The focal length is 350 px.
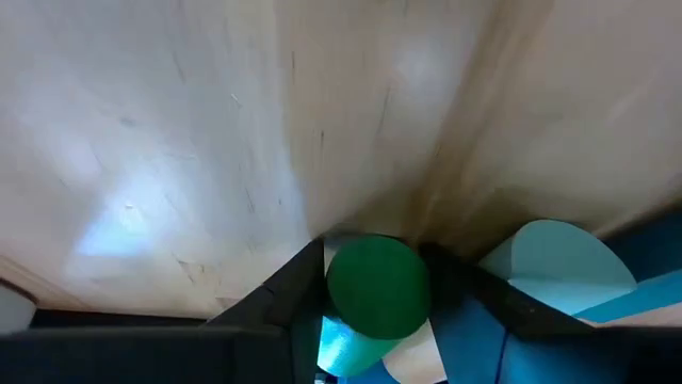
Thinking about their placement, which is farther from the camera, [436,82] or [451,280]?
[451,280]

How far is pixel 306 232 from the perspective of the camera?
0.10m

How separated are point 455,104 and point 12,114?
8.6 cm

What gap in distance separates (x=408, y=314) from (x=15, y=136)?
0.323ft

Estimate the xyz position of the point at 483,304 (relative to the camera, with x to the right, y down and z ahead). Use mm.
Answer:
(27, 21, 67)

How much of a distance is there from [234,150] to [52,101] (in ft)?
0.11

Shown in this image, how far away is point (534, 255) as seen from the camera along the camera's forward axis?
86 millimetres

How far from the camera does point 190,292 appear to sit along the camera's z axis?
0.458ft

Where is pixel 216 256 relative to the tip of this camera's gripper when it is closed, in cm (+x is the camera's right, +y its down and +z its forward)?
(-5.1, 0.1, 0.2)

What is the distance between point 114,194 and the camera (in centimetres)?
8.7

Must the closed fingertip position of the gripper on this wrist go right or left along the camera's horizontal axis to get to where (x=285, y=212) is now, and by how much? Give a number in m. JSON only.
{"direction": "left", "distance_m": 0.026}

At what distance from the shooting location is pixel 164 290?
0.458 feet

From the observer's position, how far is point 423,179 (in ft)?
0.26

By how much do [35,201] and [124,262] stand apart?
37 millimetres

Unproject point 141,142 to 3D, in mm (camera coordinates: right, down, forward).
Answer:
(-43, -11, 72)

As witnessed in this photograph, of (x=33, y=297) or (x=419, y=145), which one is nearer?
(x=419, y=145)

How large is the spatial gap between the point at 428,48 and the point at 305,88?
0.070 ft

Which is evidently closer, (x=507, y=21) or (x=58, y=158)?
(x=507, y=21)

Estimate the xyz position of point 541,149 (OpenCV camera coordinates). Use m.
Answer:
(0.040, -0.009, 0.070)

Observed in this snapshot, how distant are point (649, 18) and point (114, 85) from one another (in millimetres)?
86

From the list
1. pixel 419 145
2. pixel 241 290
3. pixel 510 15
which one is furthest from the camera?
pixel 241 290

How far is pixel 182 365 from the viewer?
0.04m

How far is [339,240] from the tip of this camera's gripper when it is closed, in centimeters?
1.5

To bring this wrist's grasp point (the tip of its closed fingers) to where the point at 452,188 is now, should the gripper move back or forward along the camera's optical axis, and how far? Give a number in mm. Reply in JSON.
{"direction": "back", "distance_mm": 29}

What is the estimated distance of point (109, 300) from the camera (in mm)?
153

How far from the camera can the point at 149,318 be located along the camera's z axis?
0.571 feet

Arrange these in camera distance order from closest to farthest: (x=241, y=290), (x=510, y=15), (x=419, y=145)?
(x=510, y=15), (x=419, y=145), (x=241, y=290)
